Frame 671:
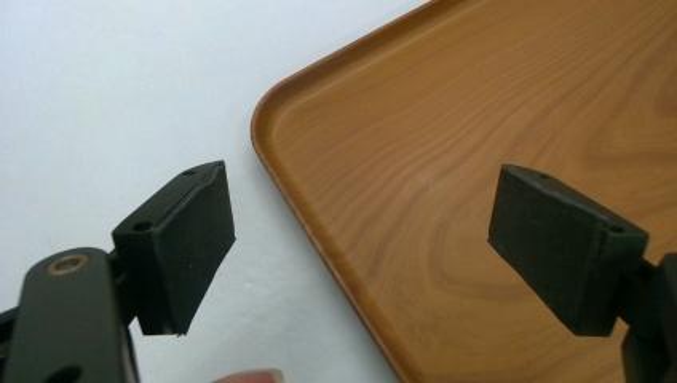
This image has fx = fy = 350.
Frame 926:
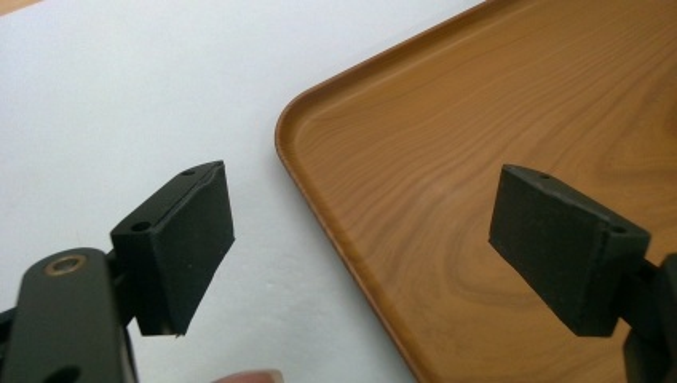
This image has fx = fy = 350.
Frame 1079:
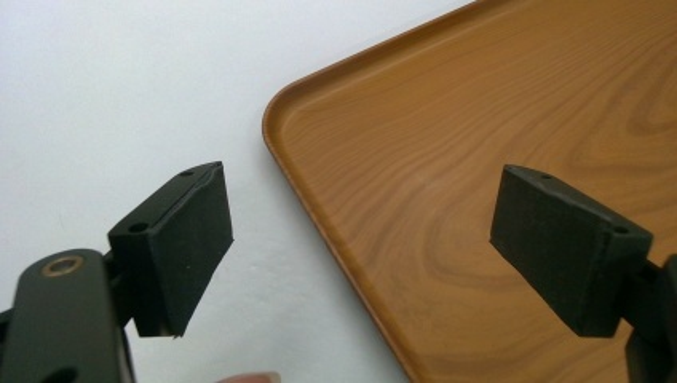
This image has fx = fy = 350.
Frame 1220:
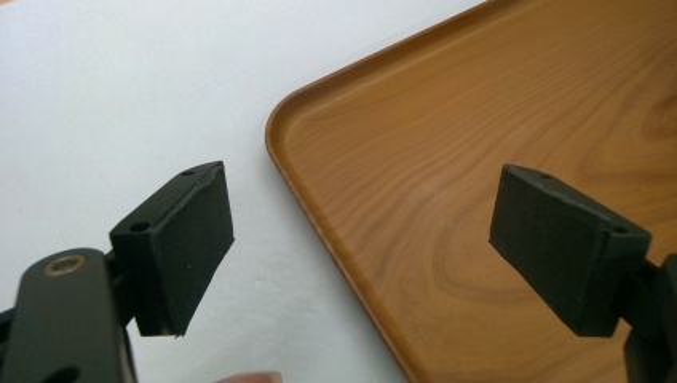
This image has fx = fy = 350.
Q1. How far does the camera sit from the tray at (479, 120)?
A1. About 19.5 centimetres.

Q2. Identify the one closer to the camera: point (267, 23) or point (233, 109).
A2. Point (233, 109).

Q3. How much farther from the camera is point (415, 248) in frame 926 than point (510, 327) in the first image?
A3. 2.5 centimetres.

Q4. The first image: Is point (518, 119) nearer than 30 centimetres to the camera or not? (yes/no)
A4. Yes.

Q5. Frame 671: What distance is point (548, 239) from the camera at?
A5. About 8.4 centimetres.

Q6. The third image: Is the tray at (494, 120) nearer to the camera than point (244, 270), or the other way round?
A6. Point (244, 270).

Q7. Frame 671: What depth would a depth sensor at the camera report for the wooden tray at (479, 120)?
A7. About 17.9 centimetres.

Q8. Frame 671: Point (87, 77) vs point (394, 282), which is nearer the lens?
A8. Point (394, 282).

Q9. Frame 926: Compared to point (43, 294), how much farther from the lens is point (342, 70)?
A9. About 16.0 centimetres.

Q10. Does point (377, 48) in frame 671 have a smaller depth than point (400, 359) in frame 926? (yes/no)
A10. No.

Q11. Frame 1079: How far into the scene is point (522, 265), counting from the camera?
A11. About 9.6 centimetres.

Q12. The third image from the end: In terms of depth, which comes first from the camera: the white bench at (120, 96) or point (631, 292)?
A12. Point (631, 292).

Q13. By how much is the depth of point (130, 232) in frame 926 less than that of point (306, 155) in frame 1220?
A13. 12.1 centimetres.

